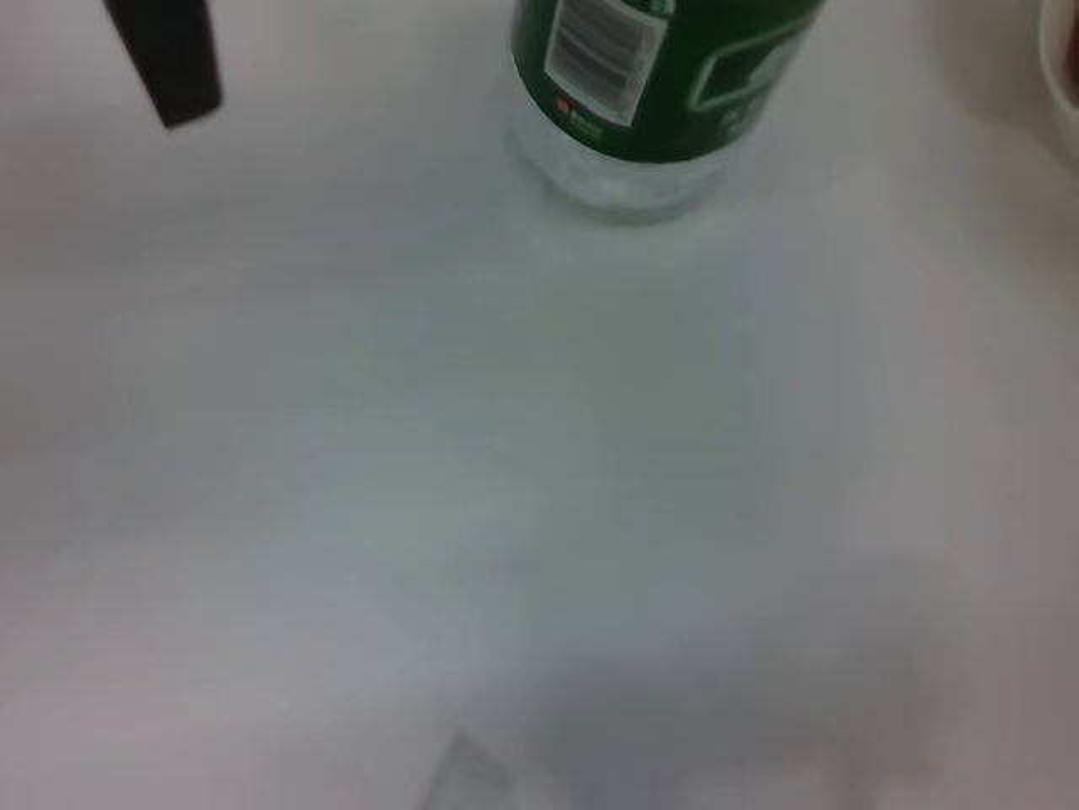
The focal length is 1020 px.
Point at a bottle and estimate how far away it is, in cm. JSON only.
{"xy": [638, 93], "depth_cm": 19.4}
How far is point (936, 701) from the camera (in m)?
0.217
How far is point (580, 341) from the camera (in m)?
0.231
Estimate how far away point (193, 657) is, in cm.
19.8
